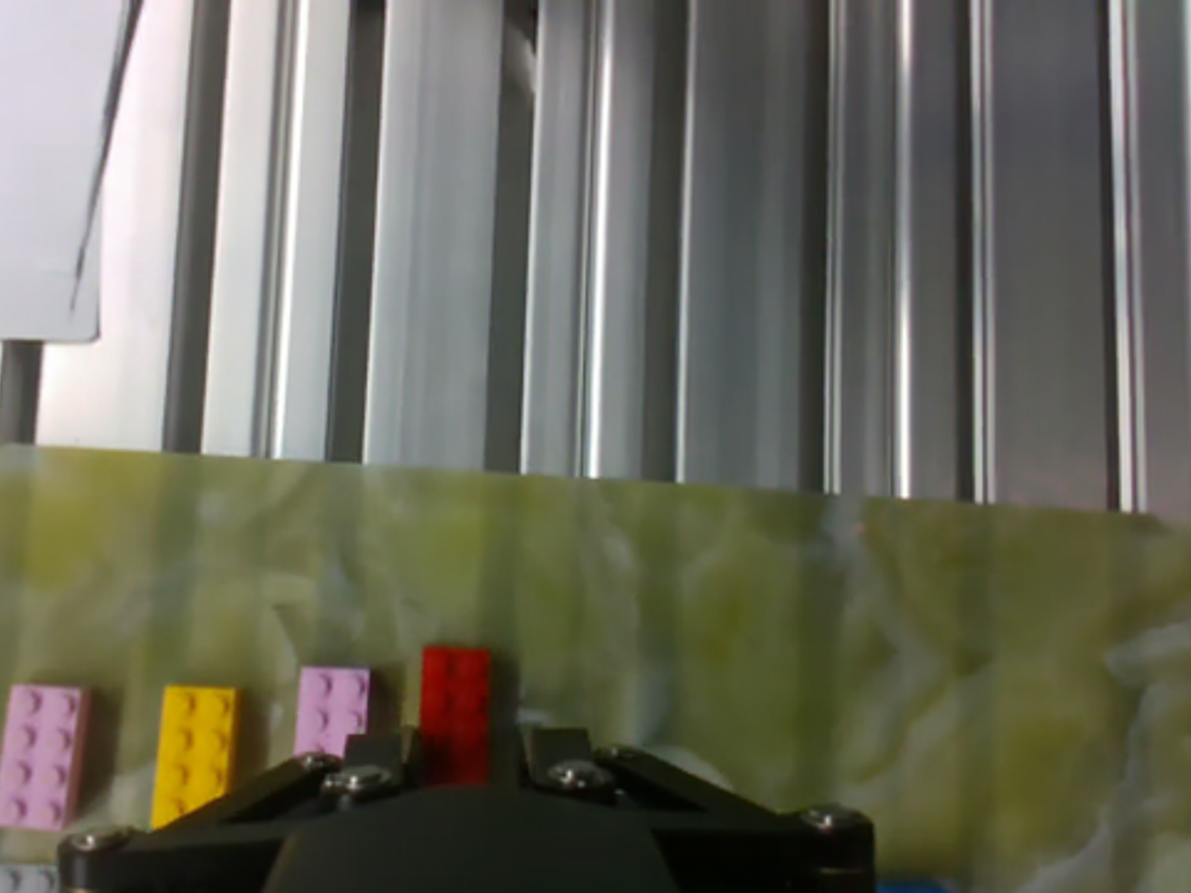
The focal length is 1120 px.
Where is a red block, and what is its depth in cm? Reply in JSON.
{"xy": [452, 715], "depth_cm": 26.2}
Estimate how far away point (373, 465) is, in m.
0.28
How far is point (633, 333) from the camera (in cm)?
28.7
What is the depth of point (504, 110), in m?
0.29
